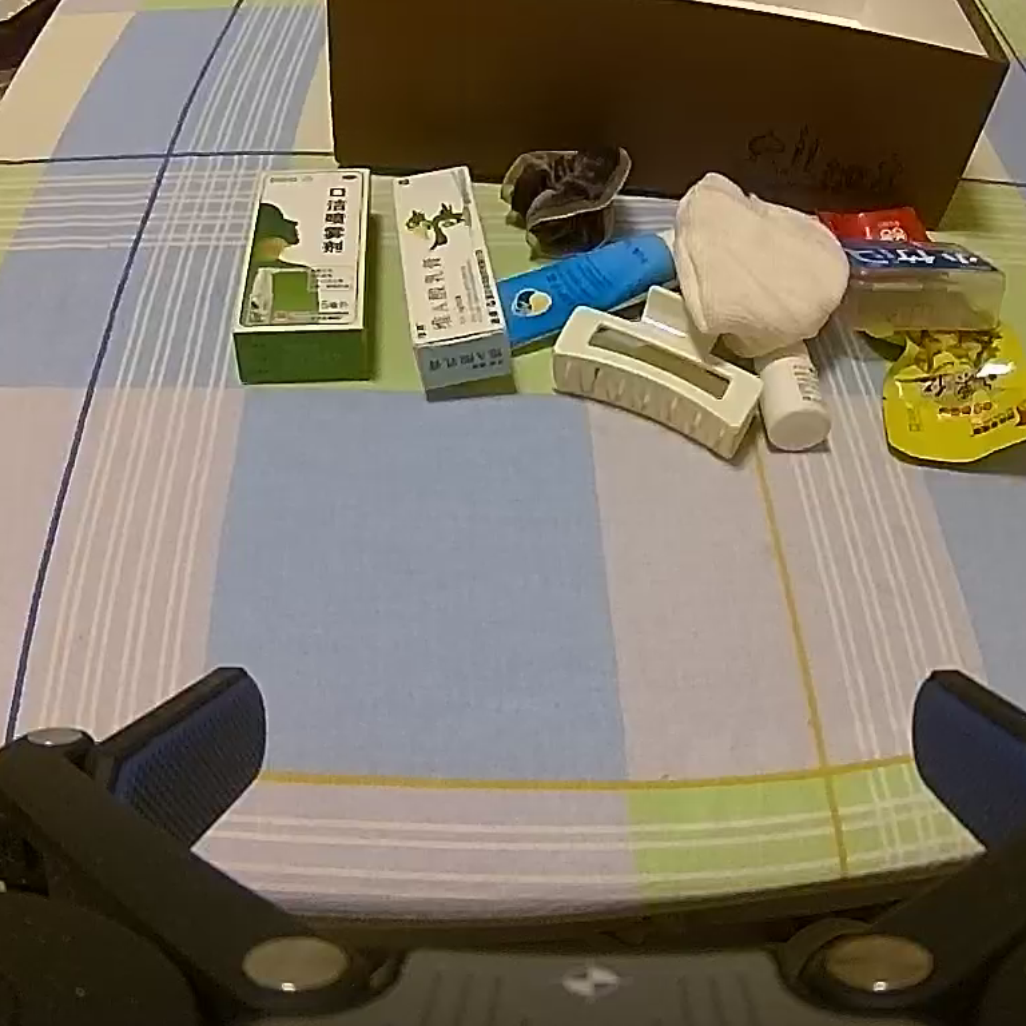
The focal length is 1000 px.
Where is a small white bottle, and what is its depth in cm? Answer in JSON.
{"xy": [791, 398], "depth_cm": 41.0}
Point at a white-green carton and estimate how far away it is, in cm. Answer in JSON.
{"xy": [453, 285], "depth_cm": 42.0}
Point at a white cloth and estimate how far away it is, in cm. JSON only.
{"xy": [758, 265], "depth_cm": 41.6}
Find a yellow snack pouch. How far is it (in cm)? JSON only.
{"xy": [965, 398], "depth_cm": 44.0}
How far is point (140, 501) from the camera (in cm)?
37.1
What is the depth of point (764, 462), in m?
0.419
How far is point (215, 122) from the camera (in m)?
0.532
